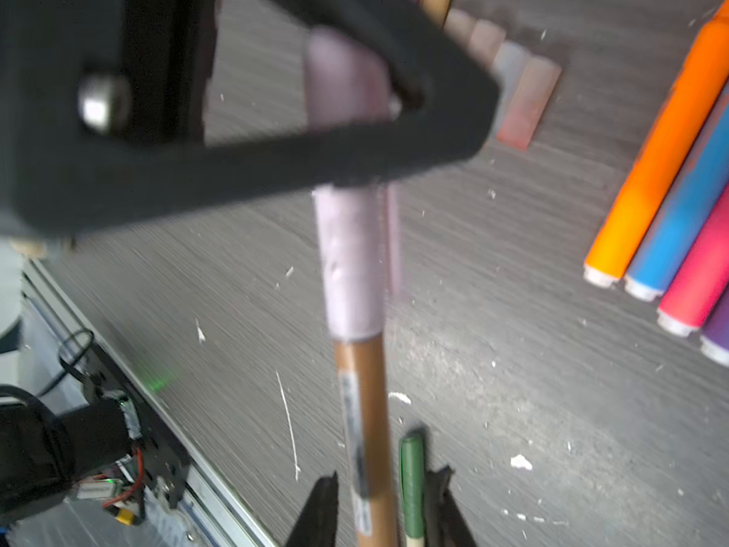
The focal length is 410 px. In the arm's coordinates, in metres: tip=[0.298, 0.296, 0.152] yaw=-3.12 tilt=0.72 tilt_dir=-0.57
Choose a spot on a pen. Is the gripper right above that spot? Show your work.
Pen: pixel (361, 399)
Spot straight below the gripper: (383, 494)
Offset right in the image ≈ -0.004 m
Offset up in the image ≈ 0.022 m
Image right, in the arm's axes = (cos(yaw), sin(yaw)) = (cos(-3.12), sin(-3.12)) = (-1.000, -0.022)
Image up, in the arm's axes = (-sin(yaw), cos(yaw)) = (0.022, -1.000)
Move = offset right × image right + offset up × image up = -0.004 × (-1.000, -0.022) + 0.022 × (0.022, -1.000) = (0.004, -0.022) m
New position = tip + move = (0.298, 0.296) + (0.004, -0.022) = (0.302, 0.274) m
Distance to move = √(0.004² + (-0.022)²) = 0.022 m
Lined up (within 0.02 m)? 0.022 ≥ 0.02, so no
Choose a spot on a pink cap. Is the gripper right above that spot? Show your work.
Pink cap: pixel (348, 260)
Spot straight below the gripper: (383, 494)
Offset right in the image ≈ -0.002 m
Offset up in the image ≈ 0.052 m
Image right, in the arm's axes = (cos(yaw), sin(yaw)) = (cos(-3.12), sin(-3.12)) = (-1.000, -0.022)
Image up, in the arm's axes = (-sin(yaw), cos(yaw)) = (0.022, -1.000)
Move = offset right × image right + offset up × image up = -0.002 × (-1.000, -0.022) + 0.052 × (0.022, -1.000) = (0.003, -0.052) m
New position = tip + move = (0.298, 0.296) + (0.003, -0.052) = (0.301, 0.244) m
Distance to move = √(0.003² + (-0.052)²) = 0.052 m
Lined up (within 0.02 m)? 0.052 ≥ 0.02, so no
